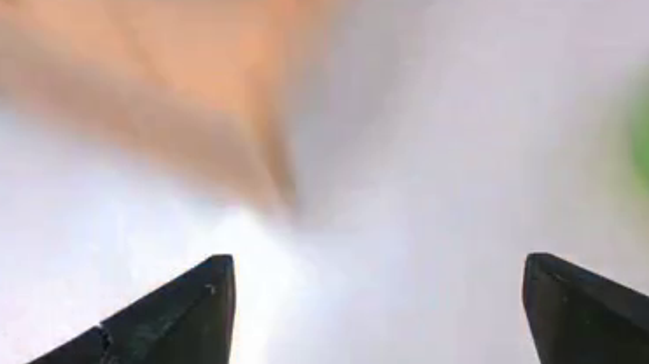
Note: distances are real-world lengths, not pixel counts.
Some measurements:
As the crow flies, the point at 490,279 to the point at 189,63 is 0.254m.
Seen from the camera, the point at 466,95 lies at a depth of 0.427m.
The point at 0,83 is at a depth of 0.427m.
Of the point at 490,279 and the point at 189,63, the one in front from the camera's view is the point at 189,63.
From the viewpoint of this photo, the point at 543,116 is 0.421m away.
